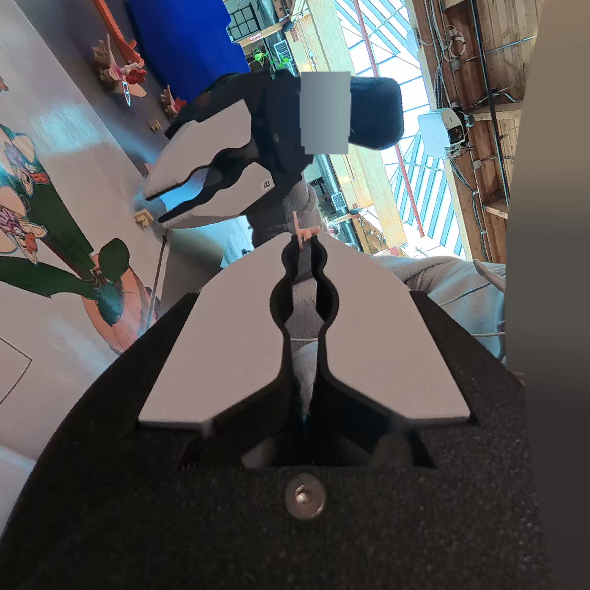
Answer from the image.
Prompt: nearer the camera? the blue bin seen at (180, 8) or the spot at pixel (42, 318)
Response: the spot at pixel (42, 318)

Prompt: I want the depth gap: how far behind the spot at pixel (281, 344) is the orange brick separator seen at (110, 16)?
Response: about 21.5 cm

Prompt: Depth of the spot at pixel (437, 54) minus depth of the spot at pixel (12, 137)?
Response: about 355.9 cm

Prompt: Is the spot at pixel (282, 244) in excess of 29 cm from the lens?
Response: no

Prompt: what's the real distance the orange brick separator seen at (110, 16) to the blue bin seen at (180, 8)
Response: about 10.0 cm

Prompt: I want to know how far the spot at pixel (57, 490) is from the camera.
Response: about 5.9 cm

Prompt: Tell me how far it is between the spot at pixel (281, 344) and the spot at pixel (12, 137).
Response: about 14.0 cm

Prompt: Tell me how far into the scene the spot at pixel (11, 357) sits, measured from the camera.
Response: about 10.0 cm

